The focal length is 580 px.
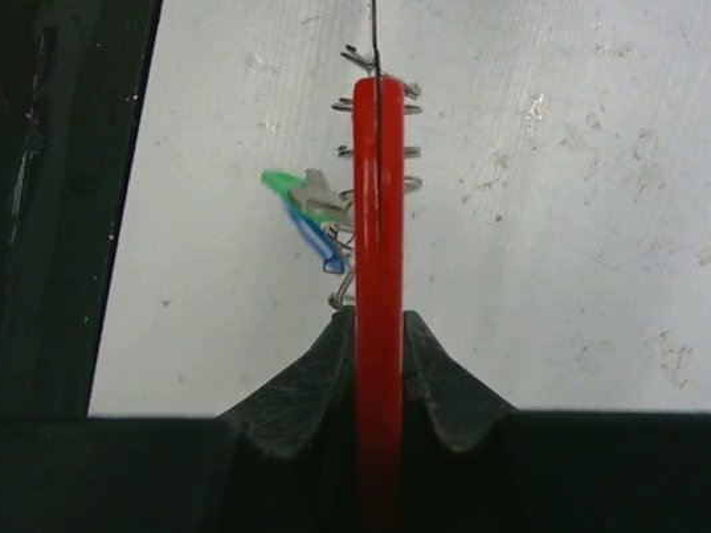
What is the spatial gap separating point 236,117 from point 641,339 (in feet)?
0.911

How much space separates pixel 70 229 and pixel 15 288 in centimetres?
5.6

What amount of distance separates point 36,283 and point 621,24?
0.386 metres

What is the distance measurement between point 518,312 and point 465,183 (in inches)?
3.35

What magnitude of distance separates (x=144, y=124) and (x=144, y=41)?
0.158 feet

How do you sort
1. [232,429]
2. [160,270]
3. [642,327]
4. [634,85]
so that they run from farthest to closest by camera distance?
[160,270]
[642,327]
[634,85]
[232,429]

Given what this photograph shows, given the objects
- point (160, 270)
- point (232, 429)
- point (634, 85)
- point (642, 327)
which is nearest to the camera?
point (232, 429)

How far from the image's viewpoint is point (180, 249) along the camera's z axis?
0.363 meters

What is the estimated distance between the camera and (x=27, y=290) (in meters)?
0.378

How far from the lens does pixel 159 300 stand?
371 millimetres

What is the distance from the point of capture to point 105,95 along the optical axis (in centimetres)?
35.0

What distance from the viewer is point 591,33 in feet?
1.016

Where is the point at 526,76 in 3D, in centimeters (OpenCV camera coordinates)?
(9.7, -10.8, 31.8)

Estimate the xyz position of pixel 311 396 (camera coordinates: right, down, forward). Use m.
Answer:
(-0.006, 0.019, 0.087)

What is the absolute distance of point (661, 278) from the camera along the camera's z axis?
13.03 inches

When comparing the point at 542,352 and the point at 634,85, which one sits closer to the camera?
the point at 634,85

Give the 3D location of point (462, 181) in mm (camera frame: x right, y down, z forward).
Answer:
(63, -50, 334)

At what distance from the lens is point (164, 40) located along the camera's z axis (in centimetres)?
33.9

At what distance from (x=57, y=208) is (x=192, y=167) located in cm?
9.1

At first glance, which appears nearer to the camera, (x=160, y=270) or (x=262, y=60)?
(x=262, y=60)

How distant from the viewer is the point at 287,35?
330 millimetres

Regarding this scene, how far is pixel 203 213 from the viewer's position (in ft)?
1.171

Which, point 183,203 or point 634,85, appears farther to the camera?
point 183,203
